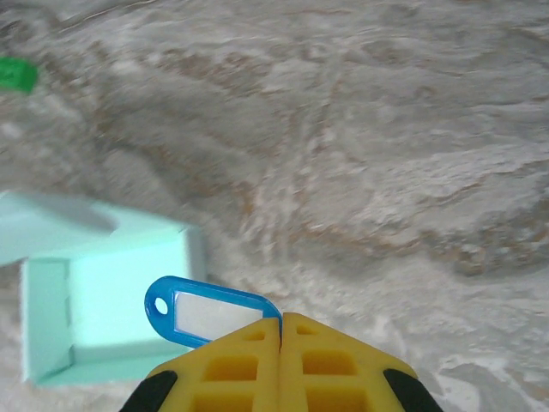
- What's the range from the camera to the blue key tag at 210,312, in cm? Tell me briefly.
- The distance from the camera to the blue key tag at 210,312 is 9.8 cm.
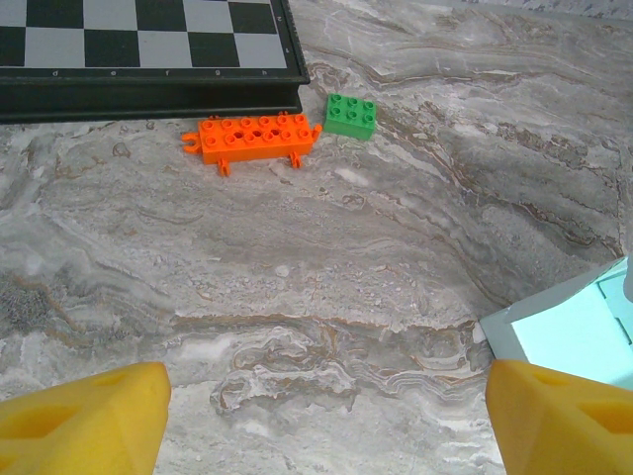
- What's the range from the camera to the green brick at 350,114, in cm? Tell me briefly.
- The distance from the camera to the green brick at 350,114 is 36.9 cm.
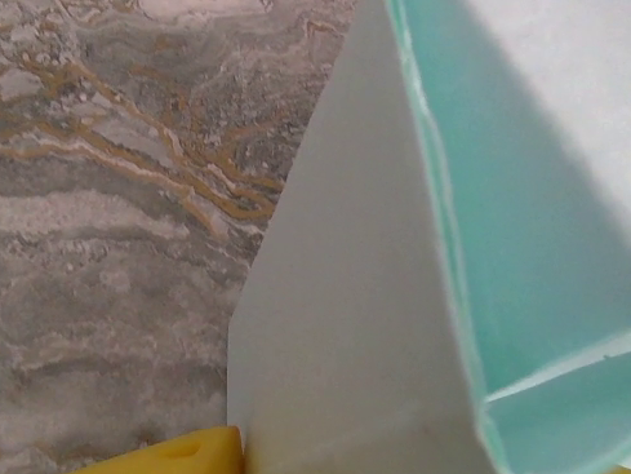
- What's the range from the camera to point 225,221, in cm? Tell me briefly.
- The distance from the camera to point 225,221 is 14.0 cm.
